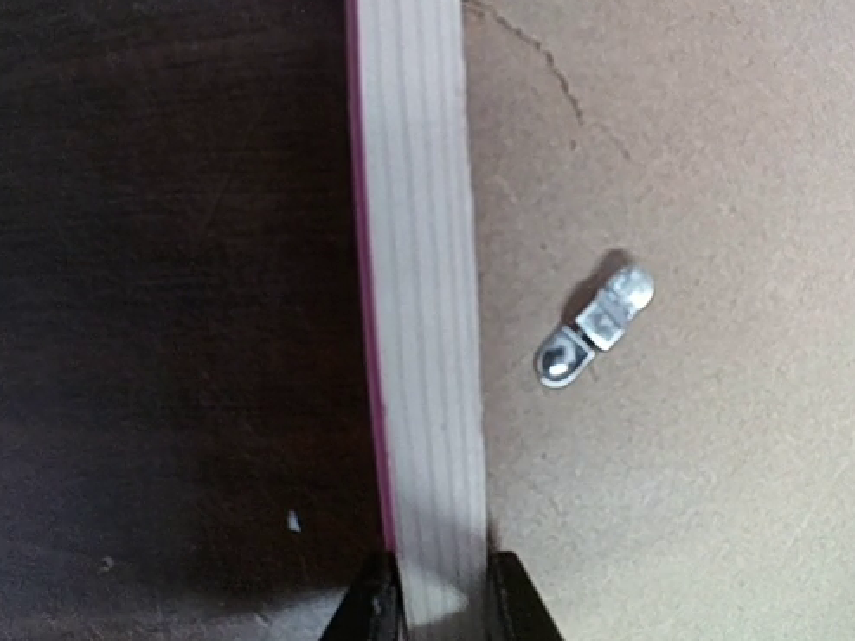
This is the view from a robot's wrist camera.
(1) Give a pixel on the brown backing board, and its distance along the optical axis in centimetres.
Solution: (734, 103), 10.0 centimeters
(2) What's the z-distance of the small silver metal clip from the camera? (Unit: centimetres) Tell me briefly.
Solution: Maybe 9.9 centimeters.
